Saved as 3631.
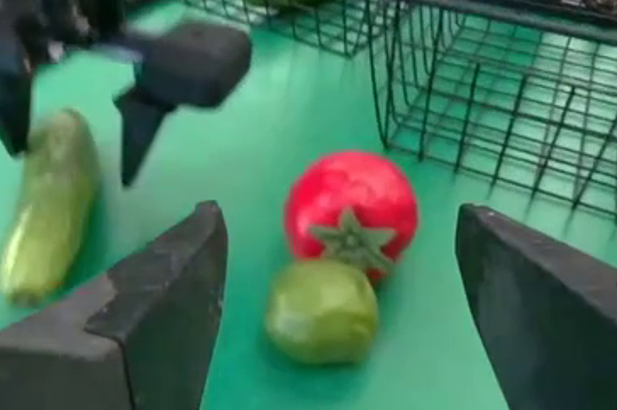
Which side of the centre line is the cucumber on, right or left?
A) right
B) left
B
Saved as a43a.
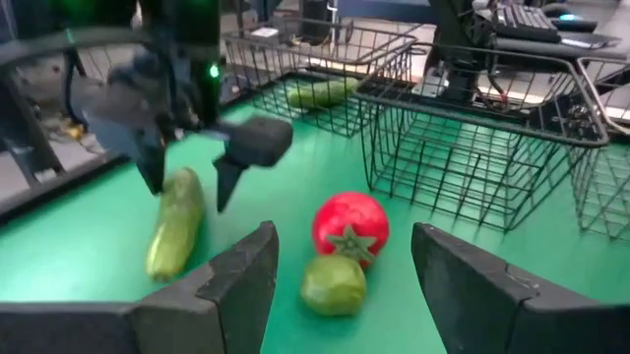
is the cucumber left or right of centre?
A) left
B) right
A
